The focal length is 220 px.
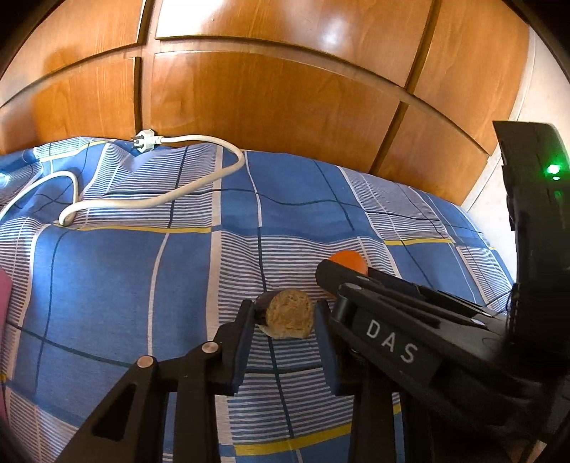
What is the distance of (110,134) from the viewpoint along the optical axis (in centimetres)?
21.0

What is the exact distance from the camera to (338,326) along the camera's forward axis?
74 mm

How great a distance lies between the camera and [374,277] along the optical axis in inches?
6.06

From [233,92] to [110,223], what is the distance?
0.703 ft

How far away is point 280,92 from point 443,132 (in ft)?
1.081

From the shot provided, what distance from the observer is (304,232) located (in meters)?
0.195

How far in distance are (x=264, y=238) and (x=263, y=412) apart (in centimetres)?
12.9

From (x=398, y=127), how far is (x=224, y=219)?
1.072 ft

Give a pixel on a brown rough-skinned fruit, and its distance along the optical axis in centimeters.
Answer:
[289, 313], 11.1 centimeters

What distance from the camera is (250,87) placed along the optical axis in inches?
8.84

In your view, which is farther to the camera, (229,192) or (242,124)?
(242,124)

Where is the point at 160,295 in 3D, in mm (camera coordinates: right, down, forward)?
(-79, 30, 123)

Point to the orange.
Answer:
(347, 260)

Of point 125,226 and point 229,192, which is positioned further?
point 229,192

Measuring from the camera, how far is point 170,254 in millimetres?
143

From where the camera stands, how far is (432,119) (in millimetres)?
280

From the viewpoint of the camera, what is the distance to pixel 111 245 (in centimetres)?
13.0

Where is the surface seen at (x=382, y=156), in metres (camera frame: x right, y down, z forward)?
(0.179, -0.165, 0.338)

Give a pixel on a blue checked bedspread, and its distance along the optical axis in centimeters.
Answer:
(142, 285), 12.3 centimeters

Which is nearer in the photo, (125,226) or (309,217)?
(125,226)
